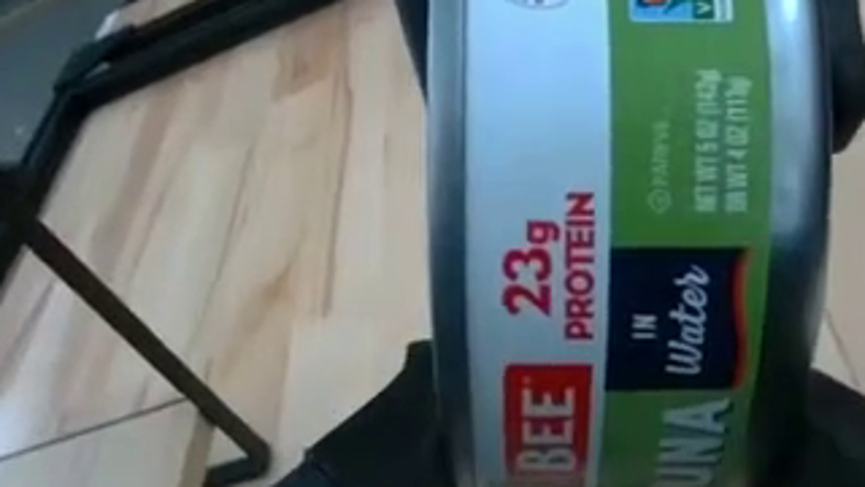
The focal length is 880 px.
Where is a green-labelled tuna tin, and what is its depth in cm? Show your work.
Location: (631, 158)
Endpoints: (430, 168), (827, 160)
Apparent size = sqrt((827 - 430)^2 + (168 - 160)^2) = 397 px
Real size: about 3.5 cm
Distance = focal length * real size / apparent size = 880 * 3.5 / 397 = 7.8 cm
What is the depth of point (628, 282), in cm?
7.6
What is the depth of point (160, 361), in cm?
30.7
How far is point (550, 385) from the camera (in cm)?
7.9
